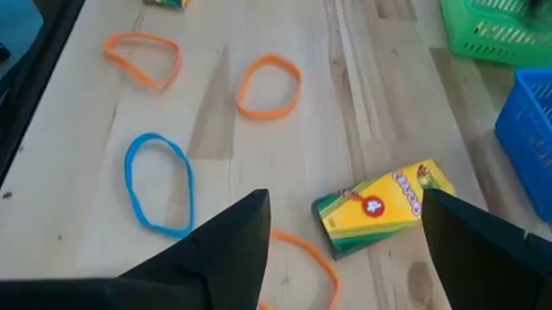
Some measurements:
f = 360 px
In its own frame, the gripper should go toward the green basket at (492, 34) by 14.8 centimetres to the right and 3.1 centimetres up.
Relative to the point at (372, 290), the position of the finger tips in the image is higher.
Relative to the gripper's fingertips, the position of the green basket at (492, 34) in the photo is higher.
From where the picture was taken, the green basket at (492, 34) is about 32.5 centimetres away.
